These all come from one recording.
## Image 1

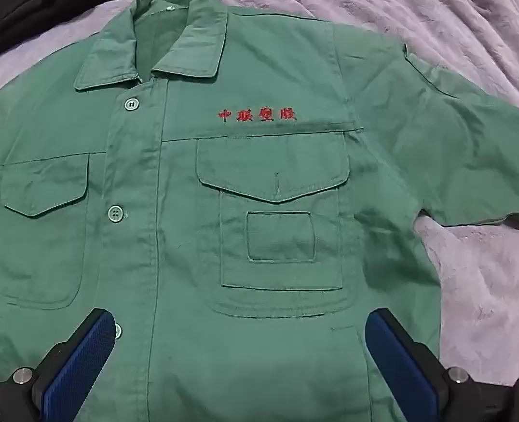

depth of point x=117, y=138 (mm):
274
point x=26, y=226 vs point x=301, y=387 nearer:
point x=301, y=387
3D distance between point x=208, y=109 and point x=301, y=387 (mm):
263
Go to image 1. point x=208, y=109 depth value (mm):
283
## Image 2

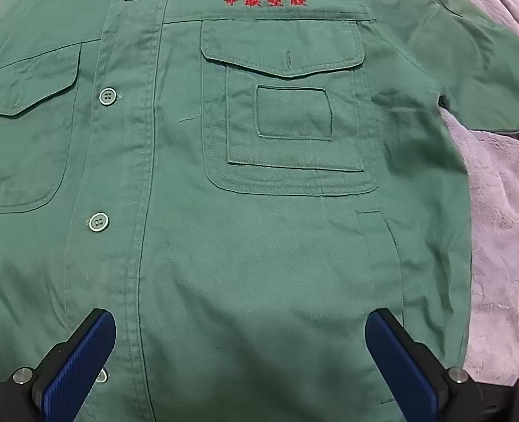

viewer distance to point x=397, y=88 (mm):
203
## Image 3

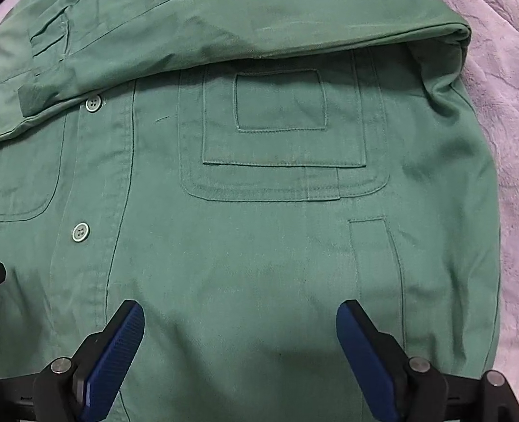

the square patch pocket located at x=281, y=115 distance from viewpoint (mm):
169
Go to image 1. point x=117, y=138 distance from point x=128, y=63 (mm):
97
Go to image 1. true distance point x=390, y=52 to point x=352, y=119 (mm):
113
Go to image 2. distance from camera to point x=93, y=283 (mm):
173
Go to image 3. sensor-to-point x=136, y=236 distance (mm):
171
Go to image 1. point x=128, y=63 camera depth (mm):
289
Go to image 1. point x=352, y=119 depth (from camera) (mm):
272
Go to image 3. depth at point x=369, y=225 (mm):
147
